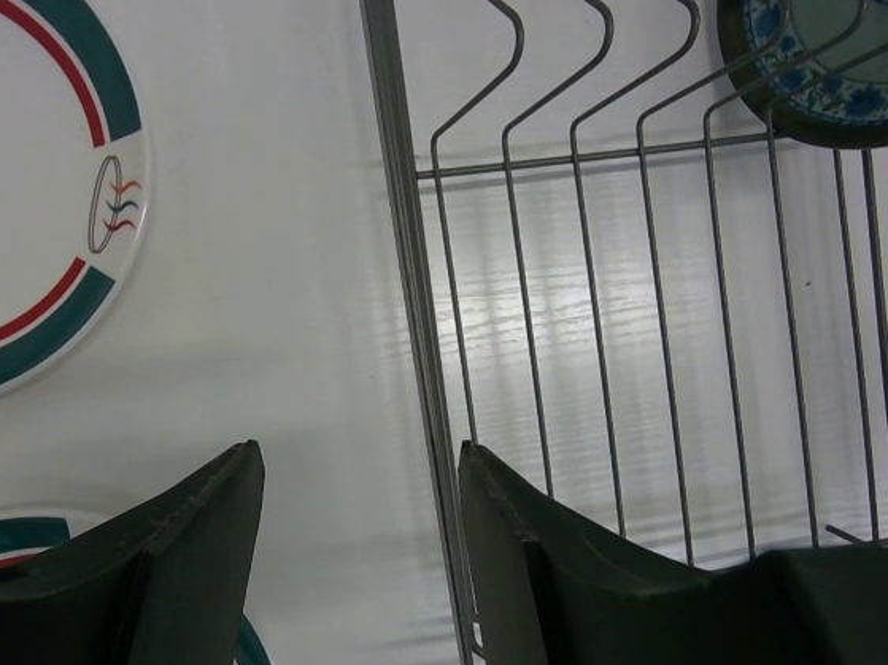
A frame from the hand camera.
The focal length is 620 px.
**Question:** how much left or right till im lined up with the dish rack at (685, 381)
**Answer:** Roughly 15.2 centimeters to the right for the dish rack.

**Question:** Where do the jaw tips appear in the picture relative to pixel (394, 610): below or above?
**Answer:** The jaw tips appear above pixel (394, 610) in the picture.

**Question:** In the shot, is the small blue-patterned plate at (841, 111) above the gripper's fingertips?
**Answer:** Yes.

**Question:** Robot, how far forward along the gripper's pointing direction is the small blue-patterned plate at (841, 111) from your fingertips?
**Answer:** Close to 17.5 centimeters.

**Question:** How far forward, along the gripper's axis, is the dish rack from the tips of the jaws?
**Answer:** 10.9 centimeters in the pointing direction.

